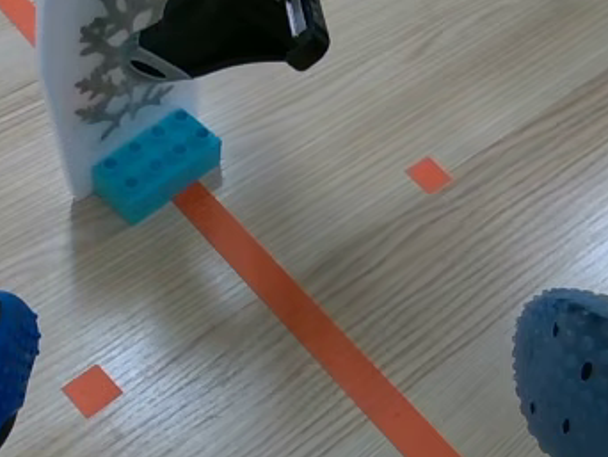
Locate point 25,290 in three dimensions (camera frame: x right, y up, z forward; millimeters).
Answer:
(-136, -30, 329)

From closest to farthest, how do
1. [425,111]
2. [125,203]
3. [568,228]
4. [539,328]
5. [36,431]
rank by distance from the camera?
[539,328]
[36,431]
[125,203]
[568,228]
[425,111]

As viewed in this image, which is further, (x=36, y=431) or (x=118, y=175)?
(x=118, y=175)

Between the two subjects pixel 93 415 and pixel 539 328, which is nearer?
pixel 539 328

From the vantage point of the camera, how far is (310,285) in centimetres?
35.2

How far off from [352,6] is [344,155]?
13.5cm

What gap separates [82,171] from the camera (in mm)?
351

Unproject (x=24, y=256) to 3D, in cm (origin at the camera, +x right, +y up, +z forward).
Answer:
(-14.2, -1.4, 34.1)

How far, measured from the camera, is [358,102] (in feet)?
1.424

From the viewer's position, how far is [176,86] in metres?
0.365

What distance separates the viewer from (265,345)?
0.328 metres

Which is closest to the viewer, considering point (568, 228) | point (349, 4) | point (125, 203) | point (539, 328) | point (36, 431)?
point (539, 328)

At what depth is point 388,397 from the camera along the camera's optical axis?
1.053ft

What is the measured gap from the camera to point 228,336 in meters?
0.328

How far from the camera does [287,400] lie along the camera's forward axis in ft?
1.027

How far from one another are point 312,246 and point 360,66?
0.468 ft

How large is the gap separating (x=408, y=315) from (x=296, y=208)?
8.3cm

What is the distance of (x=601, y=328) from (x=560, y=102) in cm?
38.0

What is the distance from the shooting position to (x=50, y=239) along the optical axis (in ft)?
1.144

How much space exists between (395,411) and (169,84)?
7.72 inches

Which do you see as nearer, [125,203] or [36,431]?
[36,431]

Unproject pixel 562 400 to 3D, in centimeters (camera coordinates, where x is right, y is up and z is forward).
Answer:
(3.9, -2.6, 10.9)

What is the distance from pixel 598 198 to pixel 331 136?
15.1 centimetres
